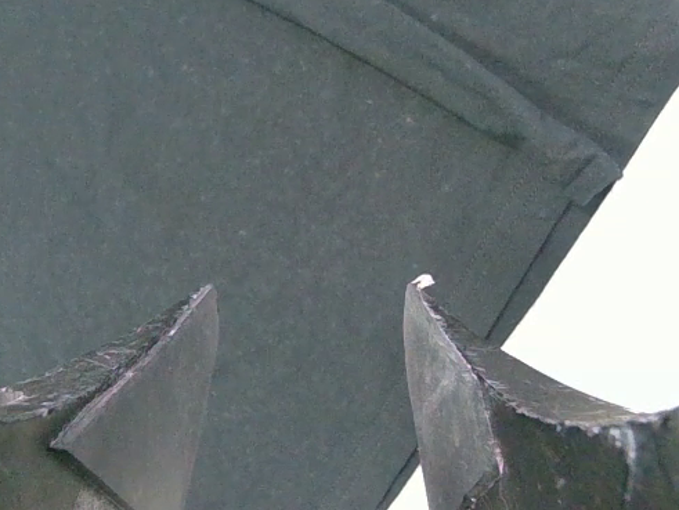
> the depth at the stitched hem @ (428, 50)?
22.4 centimetres or so.
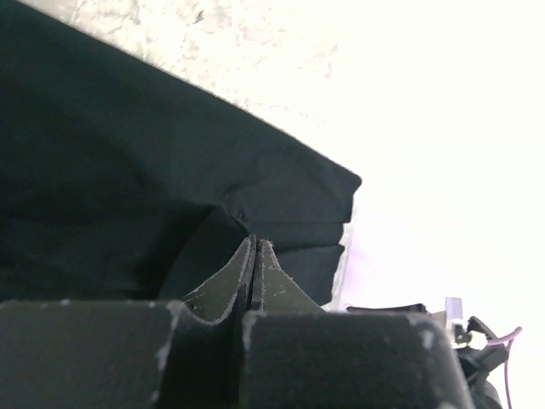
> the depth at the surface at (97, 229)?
21.5 centimetres or so.
